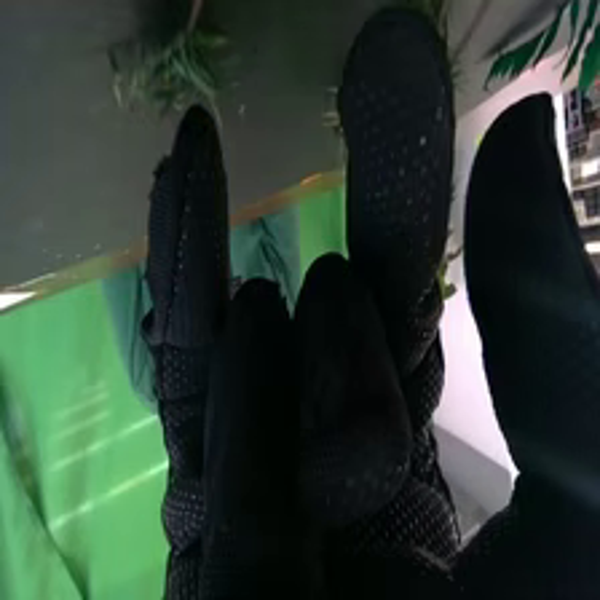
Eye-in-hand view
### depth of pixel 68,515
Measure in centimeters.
105.8 centimeters

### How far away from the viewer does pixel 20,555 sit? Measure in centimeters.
101.1 centimeters

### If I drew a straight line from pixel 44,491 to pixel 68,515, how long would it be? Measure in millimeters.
89 millimeters

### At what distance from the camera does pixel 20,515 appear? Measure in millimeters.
1012 millimeters

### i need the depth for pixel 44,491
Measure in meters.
1.036 meters

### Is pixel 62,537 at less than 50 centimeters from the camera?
No

